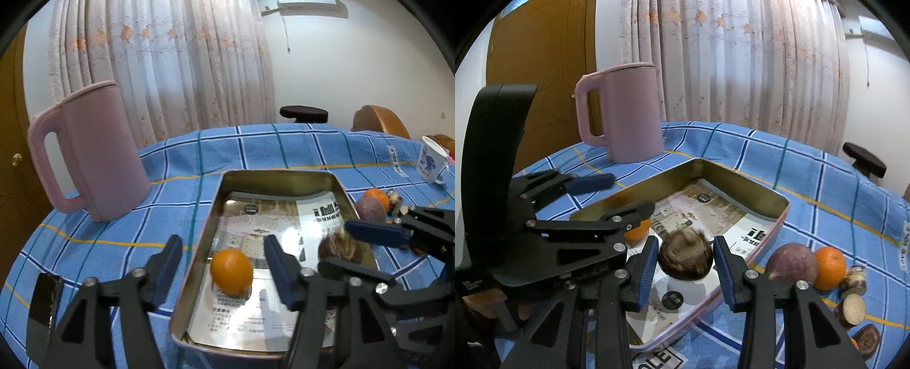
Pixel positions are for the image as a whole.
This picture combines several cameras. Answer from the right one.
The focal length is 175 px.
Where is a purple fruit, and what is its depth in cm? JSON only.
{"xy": [791, 265], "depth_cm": 10.4}
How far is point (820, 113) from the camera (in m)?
1.23
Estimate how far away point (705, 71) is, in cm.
80.5
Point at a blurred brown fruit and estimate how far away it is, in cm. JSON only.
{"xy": [684, 254], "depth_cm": 10.4}
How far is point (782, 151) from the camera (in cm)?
27.4
